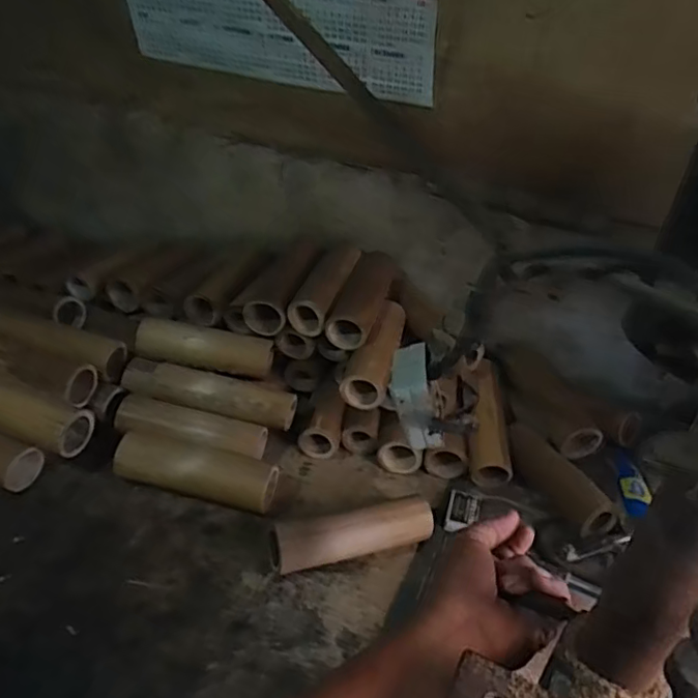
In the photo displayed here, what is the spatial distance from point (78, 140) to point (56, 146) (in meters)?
0.058

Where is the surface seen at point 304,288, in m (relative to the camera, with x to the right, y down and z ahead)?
(-0.059, -0.081, 0.793)

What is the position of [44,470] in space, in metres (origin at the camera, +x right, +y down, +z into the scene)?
(-0.356, 0.142, 0.697)

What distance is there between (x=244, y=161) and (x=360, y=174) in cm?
18.8

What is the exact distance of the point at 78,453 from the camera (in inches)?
28.06

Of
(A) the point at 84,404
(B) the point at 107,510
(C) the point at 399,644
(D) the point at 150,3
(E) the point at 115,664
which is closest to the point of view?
(C) the point at 399,644

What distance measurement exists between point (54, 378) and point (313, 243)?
40.0cm

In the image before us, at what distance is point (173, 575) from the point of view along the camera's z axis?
0.618 metres

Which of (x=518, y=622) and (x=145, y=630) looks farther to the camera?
(x=145, y=630)

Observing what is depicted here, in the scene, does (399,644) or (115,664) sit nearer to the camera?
(399,644)

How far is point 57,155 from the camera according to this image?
1112 millimetres

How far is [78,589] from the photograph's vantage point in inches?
22.99

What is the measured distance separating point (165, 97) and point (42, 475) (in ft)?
2.032

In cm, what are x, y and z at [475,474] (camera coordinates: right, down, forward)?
(16.3, 16.2, 76.6)

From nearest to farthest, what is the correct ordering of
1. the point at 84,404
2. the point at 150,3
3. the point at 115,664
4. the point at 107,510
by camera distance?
the point at 115,664, the point at 107,510, the point at 84,404, the point at 150,3

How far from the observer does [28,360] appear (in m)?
0.731

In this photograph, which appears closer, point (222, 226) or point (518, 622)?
point (518, 622)

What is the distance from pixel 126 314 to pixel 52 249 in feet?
1.032

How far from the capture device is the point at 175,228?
0.960 m

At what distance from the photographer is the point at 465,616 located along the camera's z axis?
0.394 metres

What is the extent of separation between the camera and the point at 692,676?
0.160 m

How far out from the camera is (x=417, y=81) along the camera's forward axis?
748 mm

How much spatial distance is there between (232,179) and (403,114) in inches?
11.52
